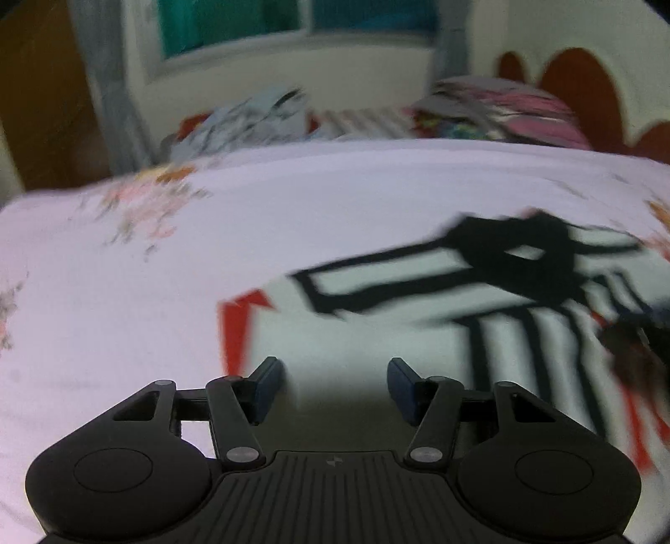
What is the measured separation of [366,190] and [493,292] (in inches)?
6.29

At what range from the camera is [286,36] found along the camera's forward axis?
1.229 metres

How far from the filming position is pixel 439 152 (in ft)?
1.209

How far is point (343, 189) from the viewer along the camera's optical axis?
0.974 ft

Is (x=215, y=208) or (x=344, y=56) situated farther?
(x=344, y=56)

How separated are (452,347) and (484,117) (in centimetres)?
106.5

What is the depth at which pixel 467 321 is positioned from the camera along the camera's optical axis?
18.3 centimetres

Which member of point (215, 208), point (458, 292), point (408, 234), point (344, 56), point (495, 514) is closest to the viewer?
point (495, 514)

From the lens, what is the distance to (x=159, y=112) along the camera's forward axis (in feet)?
4.273

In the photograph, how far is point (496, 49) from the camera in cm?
132.4

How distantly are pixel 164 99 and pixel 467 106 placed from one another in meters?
1.493

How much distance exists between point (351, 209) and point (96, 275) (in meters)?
0.241

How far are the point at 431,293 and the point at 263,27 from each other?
175.6 centimetres

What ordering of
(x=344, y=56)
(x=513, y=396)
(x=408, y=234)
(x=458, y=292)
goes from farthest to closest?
(x=344, y=56) → (x=408, y=234) → (x=458, y=292) → (x=513, y=396)

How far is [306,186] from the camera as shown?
30.4 centimetres

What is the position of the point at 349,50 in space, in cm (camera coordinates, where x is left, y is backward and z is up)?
(-6.9, -133.6, 130.2)

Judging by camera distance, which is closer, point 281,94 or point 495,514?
point 495,514

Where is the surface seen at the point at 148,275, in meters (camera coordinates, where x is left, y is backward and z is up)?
(0.152, -0.221, 0.011)

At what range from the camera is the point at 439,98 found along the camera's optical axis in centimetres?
113.2

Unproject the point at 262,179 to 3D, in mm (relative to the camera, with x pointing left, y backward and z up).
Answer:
(81, -320, 120)

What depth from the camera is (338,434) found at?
133mm

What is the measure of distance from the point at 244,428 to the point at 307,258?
16.6cm
